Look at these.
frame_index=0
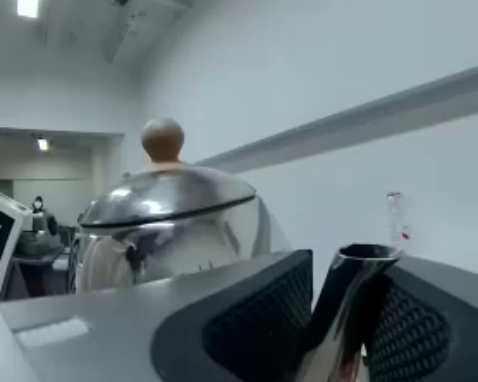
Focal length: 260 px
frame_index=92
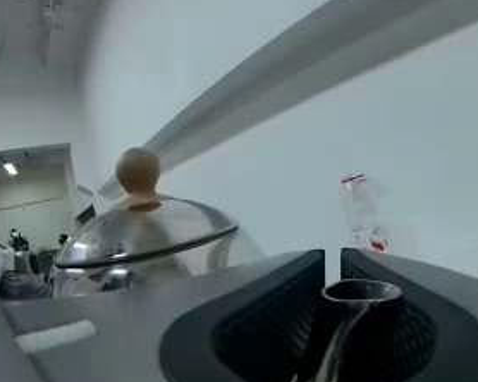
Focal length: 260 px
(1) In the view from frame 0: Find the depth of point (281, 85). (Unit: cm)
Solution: Somewhere near 136.7 centimeters.
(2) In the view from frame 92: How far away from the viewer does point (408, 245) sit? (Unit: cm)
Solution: The depth is 62.5 centimeters.
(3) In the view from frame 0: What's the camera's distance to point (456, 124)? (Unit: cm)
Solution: Its depth is about 77.9 centimeters.
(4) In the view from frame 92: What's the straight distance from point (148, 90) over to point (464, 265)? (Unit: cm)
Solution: Best guess: 146.3 centimeters.
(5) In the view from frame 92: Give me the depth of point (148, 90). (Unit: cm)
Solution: 128.9 centimeters, roughly.
